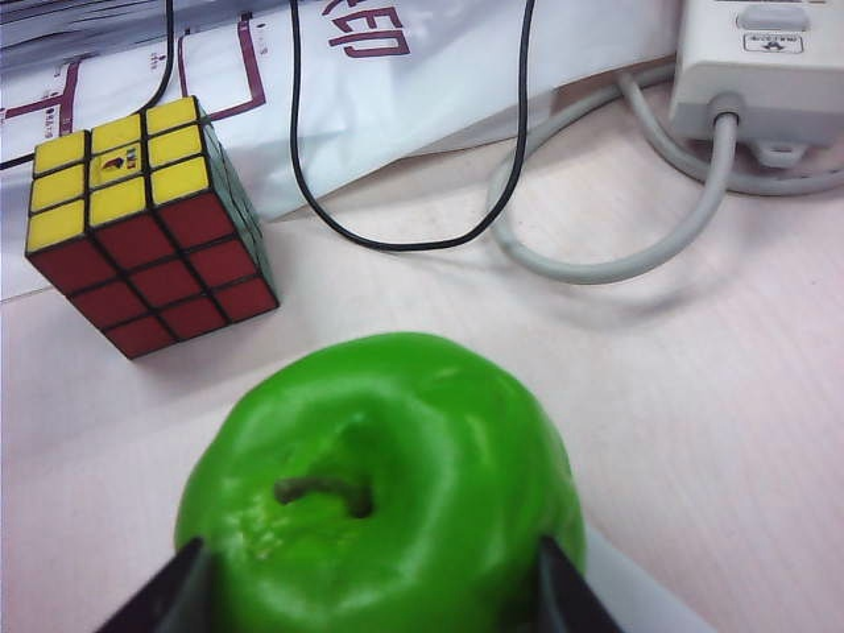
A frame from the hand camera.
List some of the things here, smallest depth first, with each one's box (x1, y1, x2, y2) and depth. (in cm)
1. rubik's cube: [26, 98, 278, 357], 18.0 cm
2. gray power cord: [488, 65, 844, 285], 19.5 cm
3. white power strip: [670, 0, 844, 167], 19.6 cm
4. white plastic bag: [0, 0, 680, 297], 25.9 cm

